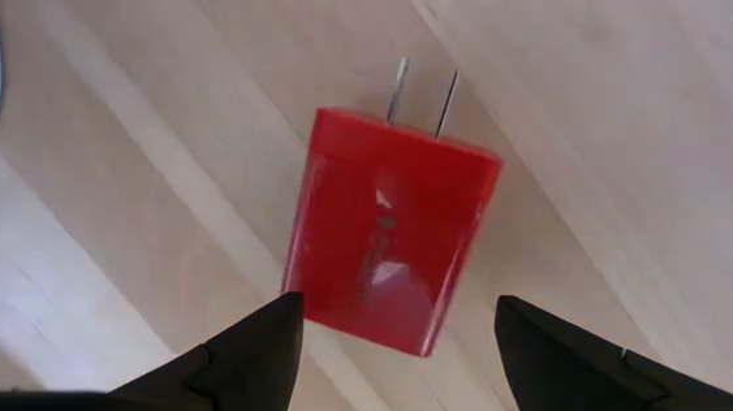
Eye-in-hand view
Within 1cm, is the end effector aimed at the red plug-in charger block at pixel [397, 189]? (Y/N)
N
